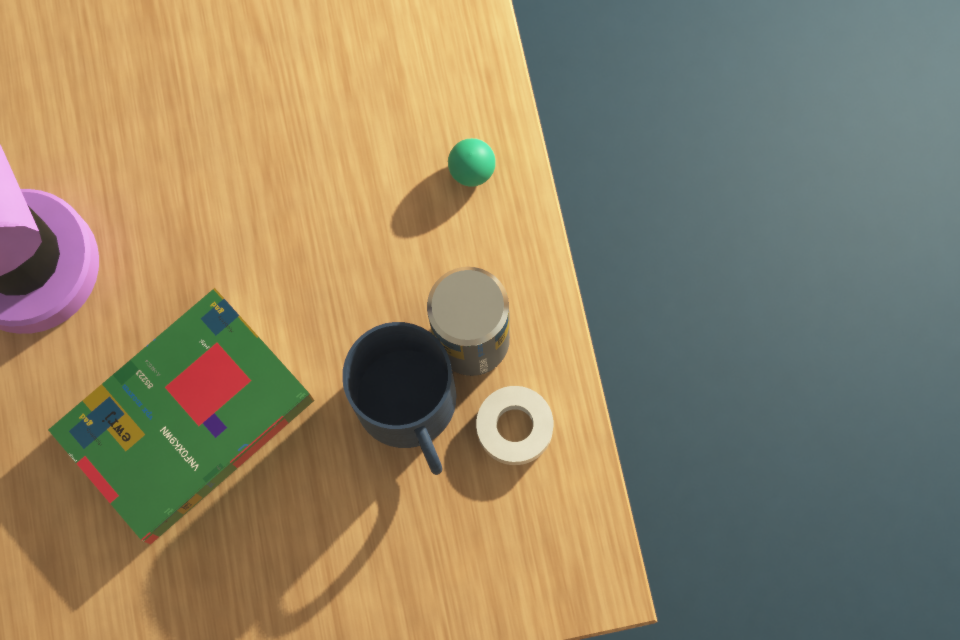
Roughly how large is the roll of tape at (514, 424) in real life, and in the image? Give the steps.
Actual size ≈ 6.7 cm
Opposite edges: (514, 386), (514, 464)
Apparent size = 464 − 386 = 78 px
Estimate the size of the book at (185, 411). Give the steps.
Actual size ≈ 18.6 cm
Opposite edges: (97, 488), (265, 344)
Apparent size = √((265 − 97)² + (488 − 344)²) = 221 px
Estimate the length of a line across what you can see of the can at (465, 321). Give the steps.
Actual size ≈ 6.2 cm
Opposite edges: (430, 323), (508, 319)
Apparent size = √((508 − 430)² + (323 − 319)²) = 78 px
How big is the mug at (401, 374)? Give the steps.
Actual size ≈ 10.6 cm
Opposite edges: (387, 444), (412, 324)
Apparent size = √((412 − 387)² + (444 − 324)²) = 123 px
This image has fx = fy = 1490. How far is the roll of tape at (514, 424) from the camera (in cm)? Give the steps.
Distance = focal length × actual size / apparent size = 1490 × 6.7 / 78 = 128.0 cm
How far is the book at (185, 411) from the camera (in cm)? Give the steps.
Distance = focal length × actual size / apparent size = 1490 × 18.6 / 221 = 125.4 cm
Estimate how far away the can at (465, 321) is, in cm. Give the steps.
Distance = focal length × actual size / apparent size = 1490 × 6.2 / 78 = 118.4 cm
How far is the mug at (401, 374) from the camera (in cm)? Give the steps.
Distance = focal length × actual size / apparent size = 1490 × 10.6 / 123 = 128.4 cm
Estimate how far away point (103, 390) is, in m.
1.278
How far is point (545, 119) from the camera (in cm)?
217.7
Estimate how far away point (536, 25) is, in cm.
221.4
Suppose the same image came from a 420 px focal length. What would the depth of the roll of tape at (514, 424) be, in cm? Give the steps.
Distance = focal length × actual size / apparent size = 420 × 6.7 / 78 = 36.1 cm
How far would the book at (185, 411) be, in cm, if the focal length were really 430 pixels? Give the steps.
Distance = focal length × actual size / apparent size = 430 × 18.6 / 221 = 36.2 cm
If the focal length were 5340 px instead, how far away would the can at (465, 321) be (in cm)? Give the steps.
Distance = focal length × actual size / apparent size = 5340 × 6.2 / 78 = 424.5 cm
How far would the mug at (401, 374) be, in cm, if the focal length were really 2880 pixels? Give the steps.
Distance = focal length × actual size / apparent size = 2880 × 10.6 / 123 = 248.2 cm
